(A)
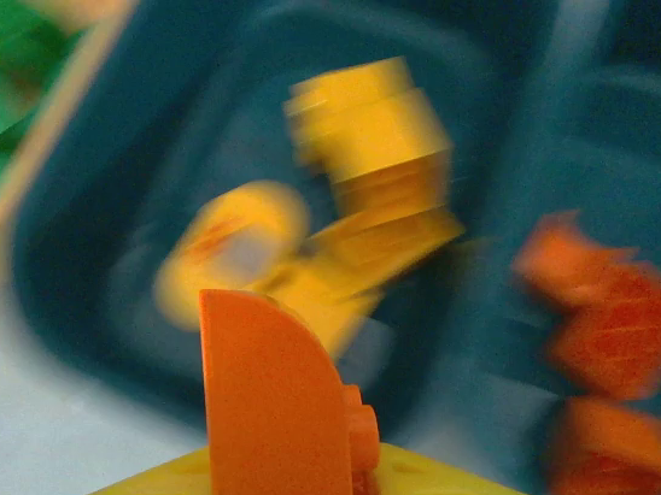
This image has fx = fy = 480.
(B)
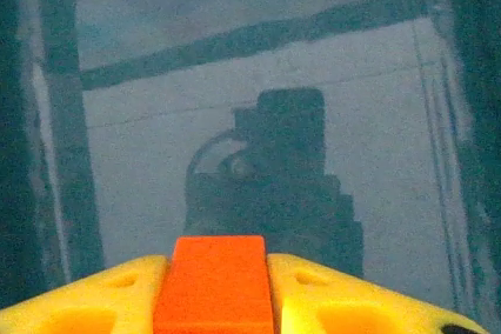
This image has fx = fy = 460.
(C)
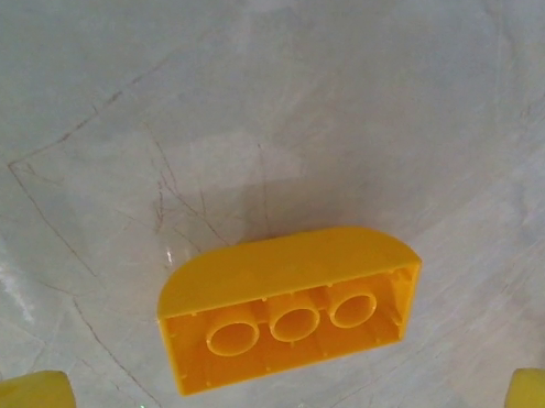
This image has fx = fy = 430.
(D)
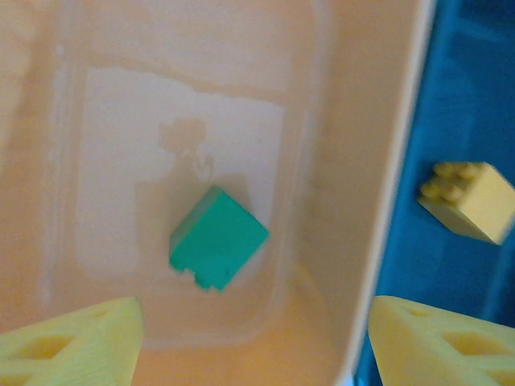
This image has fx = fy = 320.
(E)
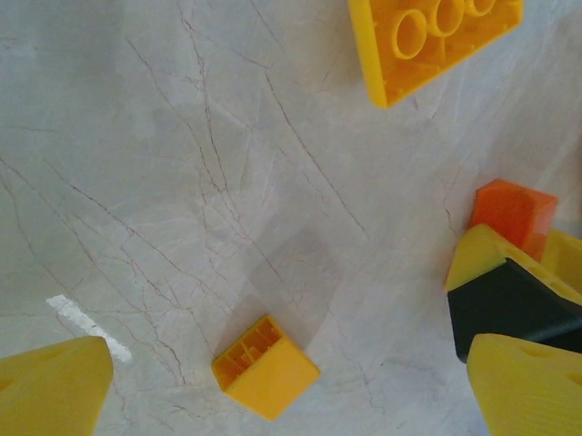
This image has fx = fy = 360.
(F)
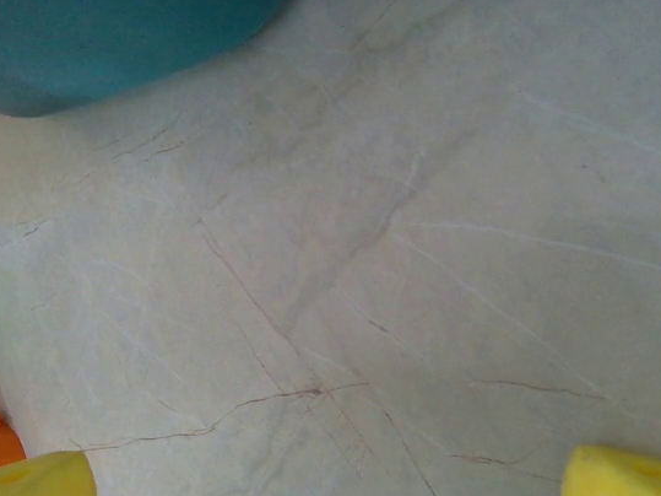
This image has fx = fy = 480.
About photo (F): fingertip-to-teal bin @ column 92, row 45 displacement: left: 5 centimeters, up: 7 centimeters, forward: 5 centimeters
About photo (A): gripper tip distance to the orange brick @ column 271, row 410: 3 centimeters
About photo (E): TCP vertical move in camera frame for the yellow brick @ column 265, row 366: down
